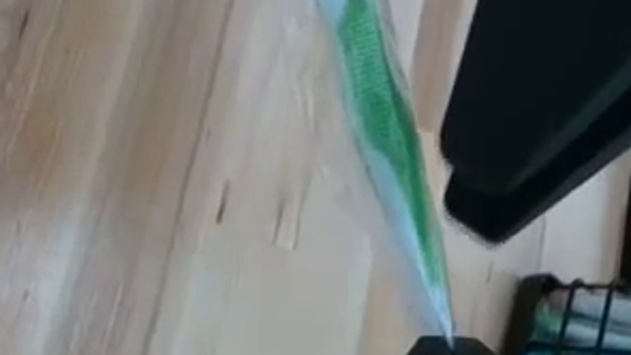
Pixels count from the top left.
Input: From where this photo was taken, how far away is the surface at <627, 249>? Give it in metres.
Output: 0.465
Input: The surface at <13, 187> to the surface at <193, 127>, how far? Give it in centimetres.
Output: 6.7
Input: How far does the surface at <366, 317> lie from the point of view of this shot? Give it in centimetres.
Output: 31.2
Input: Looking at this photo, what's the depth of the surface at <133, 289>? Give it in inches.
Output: 9.7
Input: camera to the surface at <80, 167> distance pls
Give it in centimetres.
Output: 23.9
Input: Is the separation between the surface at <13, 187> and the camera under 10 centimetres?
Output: nope
